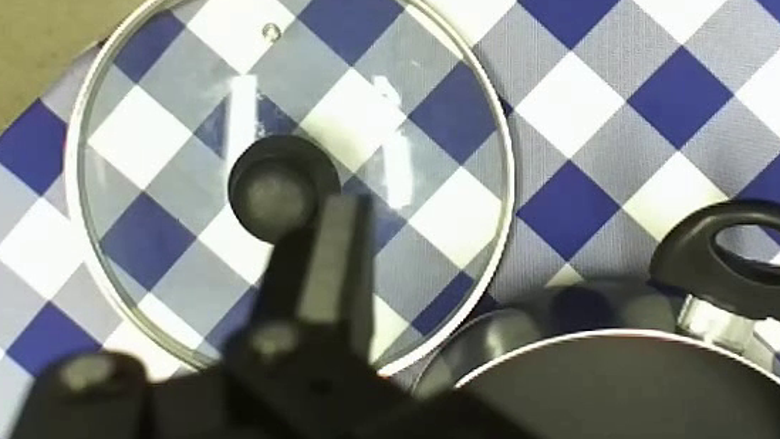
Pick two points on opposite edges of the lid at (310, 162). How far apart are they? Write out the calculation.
True size ≈ 25.3 cm
Endpoints: (67, 154), (512, 170)
Size in pixels = √((512 − 67)² + (170 − 154)²) = 445 px
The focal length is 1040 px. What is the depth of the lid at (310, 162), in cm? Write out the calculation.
Depth = focal length × true size / size in pixels = 1040 × 25.3 / 445 = 59.1 cm
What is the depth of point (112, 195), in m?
0.599
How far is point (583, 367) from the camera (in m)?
0.508
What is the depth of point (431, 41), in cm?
57.1
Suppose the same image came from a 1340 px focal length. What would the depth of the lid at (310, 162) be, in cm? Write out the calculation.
Depth = focal length × true size / size in pixels = 1340 × 25.3 / 445 = 76.2 cm
